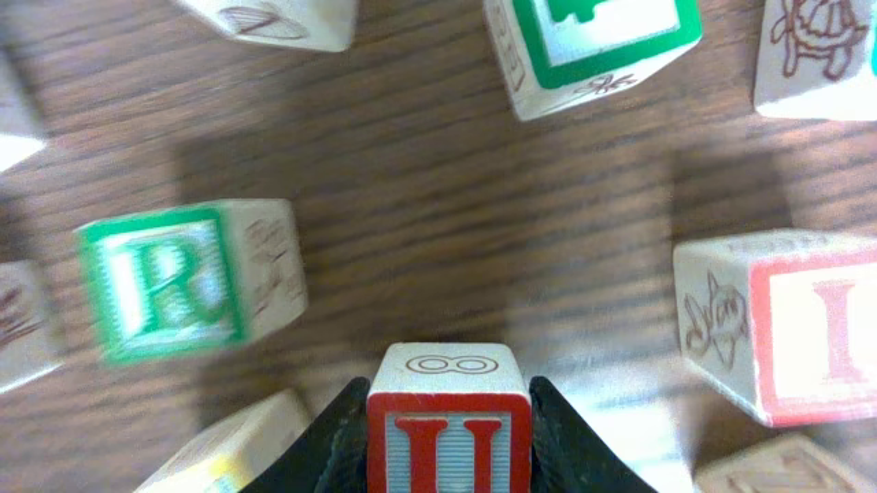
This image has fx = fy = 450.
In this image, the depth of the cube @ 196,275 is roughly 8.4 centimeters.
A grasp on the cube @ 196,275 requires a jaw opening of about 2.7 centimeters.
